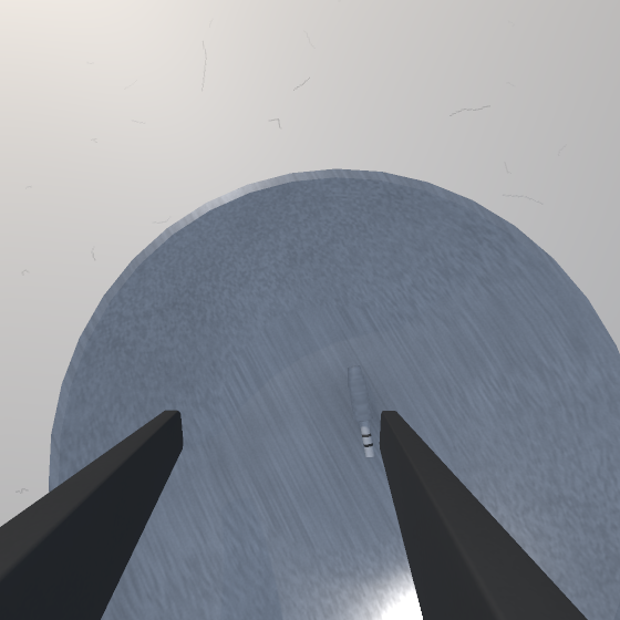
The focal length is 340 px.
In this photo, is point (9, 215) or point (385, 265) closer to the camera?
point (385, 265)

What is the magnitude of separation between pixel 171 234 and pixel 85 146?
10.1cm

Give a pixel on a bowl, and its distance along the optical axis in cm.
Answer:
[279,410], 13.7 cm

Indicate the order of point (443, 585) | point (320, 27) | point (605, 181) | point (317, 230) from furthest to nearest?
point (320, 27), point (605, 181), point (317, 230), point (443, 585)

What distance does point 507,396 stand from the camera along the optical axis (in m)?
0.122

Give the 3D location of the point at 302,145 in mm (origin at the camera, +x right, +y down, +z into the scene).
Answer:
(-3, -76, 159)

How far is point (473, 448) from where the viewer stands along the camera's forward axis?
12.6cm

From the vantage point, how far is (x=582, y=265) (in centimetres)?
14.3

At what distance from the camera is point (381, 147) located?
0.157 metres

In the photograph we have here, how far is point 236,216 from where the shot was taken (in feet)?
0.381

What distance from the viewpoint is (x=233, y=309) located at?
0.445 feet

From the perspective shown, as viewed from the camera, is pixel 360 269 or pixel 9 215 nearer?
pixel 360 269

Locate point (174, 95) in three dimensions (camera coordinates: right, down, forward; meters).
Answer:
(-0.066, -0.105, 0.167)

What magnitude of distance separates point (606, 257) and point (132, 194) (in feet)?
0.689

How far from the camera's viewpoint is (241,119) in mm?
163

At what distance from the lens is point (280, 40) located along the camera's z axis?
6.64 inches

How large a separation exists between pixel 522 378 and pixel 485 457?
3.2 cm

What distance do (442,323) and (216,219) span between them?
91 millimetres
